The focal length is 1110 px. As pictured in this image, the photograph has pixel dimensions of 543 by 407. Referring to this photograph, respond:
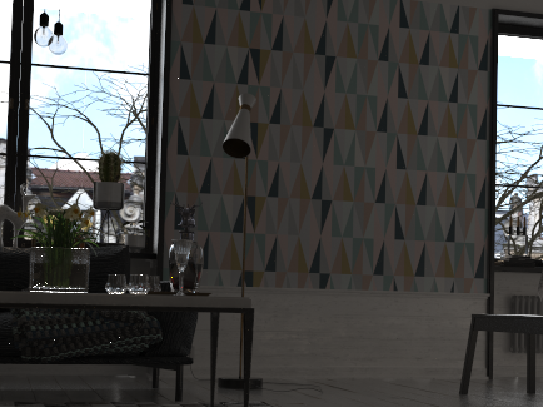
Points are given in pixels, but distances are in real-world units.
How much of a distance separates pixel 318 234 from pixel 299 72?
3.61ft

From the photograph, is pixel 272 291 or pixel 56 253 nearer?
pixel 56 253

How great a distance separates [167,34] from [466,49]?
2109 mm

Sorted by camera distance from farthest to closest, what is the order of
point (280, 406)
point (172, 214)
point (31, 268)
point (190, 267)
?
point (172, 214), point (280, 406), point (190, 267), point (31, 268)

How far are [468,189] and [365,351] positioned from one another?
135 cm

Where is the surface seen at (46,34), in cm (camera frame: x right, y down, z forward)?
(-87, -66, 442)

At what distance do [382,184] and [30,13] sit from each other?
8.36 ft

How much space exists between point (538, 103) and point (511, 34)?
35108 millimetres

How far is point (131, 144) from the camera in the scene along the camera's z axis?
38.3 metres

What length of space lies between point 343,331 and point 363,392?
4.03 feet

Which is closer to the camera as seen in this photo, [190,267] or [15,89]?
[190,267]

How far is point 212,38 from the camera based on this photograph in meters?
7.35

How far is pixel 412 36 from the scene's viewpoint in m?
7.69

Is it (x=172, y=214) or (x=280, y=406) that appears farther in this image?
(x=172, y=214)

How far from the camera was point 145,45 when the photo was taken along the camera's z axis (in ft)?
127

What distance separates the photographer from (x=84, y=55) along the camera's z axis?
125 feet

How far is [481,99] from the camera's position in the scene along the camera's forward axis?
306 inches

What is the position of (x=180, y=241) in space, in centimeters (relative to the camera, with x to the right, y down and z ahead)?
(-36, 15, 451)

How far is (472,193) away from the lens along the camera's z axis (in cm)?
770

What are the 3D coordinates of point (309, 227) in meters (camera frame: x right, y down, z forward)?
(0.26, 0.16, 7.40)

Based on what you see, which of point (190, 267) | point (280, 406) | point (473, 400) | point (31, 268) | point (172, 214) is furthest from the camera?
point (172, 214)

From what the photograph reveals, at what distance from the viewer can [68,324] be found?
5.31 m

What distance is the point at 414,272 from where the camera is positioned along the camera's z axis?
755cm
